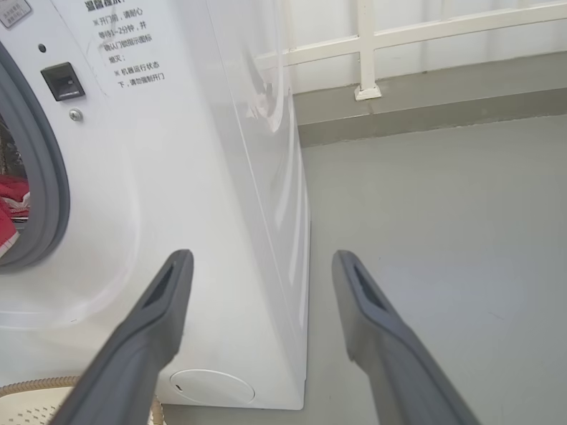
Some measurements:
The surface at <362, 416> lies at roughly 44.4 cm from the camera.
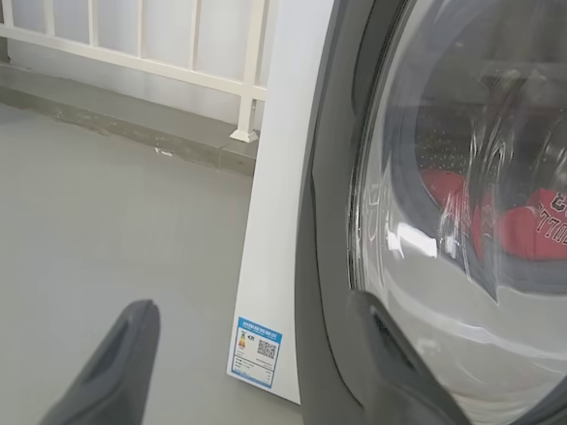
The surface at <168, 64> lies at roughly 127.4 cm from the camera.
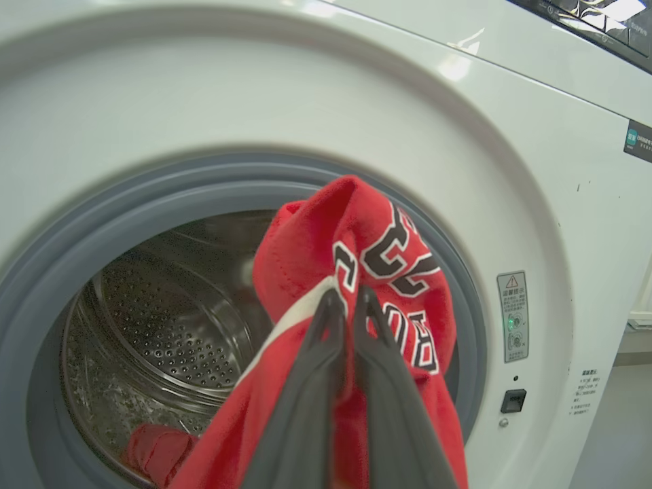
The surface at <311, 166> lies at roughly 17.1 cm from the camera.
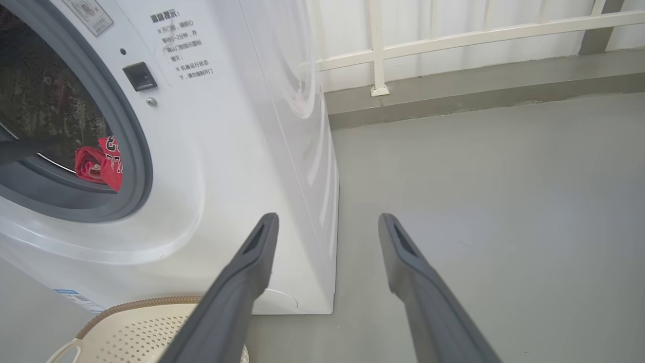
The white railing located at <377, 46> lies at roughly 87.3 cm from the camera.
